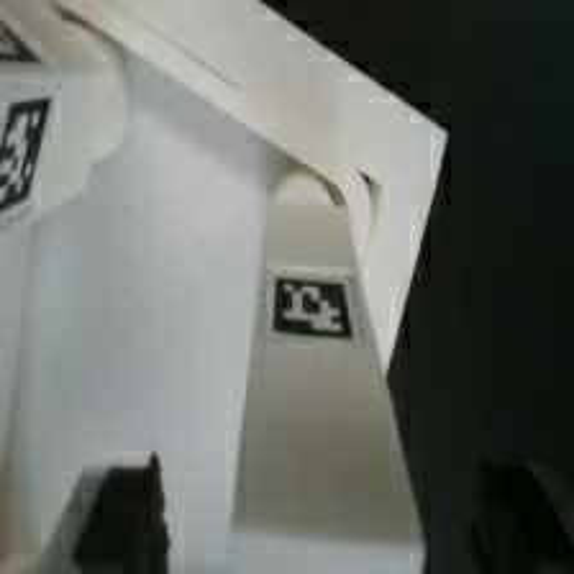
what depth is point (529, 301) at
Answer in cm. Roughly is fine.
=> 21 cm
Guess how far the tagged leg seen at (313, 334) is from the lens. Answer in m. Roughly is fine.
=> 0.10 m
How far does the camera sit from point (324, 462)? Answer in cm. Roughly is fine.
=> 8 cm
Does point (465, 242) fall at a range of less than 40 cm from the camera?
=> yep
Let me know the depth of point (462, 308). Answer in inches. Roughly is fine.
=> 8 in
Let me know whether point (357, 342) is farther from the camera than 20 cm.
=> nope
